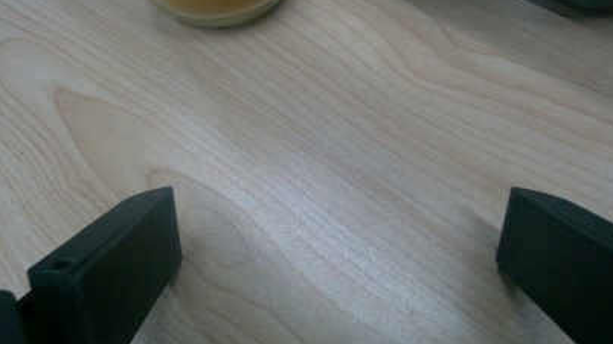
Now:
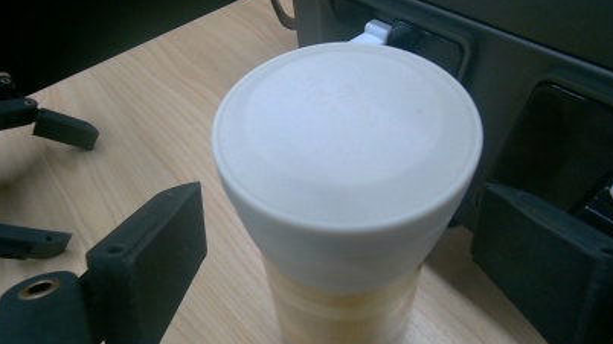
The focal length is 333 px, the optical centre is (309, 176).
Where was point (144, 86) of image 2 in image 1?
out of view
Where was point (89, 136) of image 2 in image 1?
out of view
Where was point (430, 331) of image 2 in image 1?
[342, 33]
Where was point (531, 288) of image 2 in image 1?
on the gripper
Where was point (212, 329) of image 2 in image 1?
[95, 53]
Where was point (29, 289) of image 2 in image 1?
on the gripper
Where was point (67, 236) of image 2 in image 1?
out of view
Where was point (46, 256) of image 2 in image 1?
out of view
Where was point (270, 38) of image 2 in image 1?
out of view
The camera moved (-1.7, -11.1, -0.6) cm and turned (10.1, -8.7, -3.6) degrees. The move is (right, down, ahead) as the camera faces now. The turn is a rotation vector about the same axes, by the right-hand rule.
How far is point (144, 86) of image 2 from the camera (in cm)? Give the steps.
Match in image 1: out of view, so can't triangulate
Estimated depth ≈ 31.8 cm
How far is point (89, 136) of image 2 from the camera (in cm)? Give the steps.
Match in image 1: out of view, so can't triangulate
Estimated depth ≈ 25.7 cm
